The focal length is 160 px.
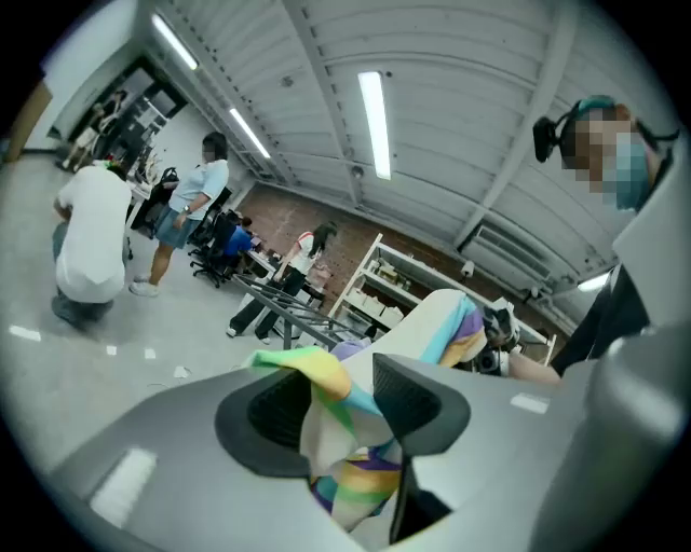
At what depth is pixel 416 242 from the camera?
2715 millimetres

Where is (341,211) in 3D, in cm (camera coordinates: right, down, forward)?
(-5.8, -133.9, 324.9)

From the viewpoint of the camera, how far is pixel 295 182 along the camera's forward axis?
3.834m

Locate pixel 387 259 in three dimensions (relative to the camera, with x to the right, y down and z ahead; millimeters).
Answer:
(665, -265, 2494)

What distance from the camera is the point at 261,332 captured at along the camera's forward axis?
5.976 ft

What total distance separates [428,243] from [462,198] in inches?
41.72

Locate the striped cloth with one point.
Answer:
[329,383]

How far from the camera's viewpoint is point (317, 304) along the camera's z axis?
8.453 feet

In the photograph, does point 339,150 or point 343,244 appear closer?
point 339,150

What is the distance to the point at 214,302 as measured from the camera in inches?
69.73

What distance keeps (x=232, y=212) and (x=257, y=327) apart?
1.737 metres

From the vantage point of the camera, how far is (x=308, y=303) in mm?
2333

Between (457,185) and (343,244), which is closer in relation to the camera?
(457,185)

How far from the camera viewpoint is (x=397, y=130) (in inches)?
57.23

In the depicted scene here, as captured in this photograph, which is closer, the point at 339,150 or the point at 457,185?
the point at 457,185

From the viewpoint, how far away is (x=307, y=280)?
96.71 inches

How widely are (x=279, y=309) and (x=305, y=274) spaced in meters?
1.443

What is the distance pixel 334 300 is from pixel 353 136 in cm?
254.6
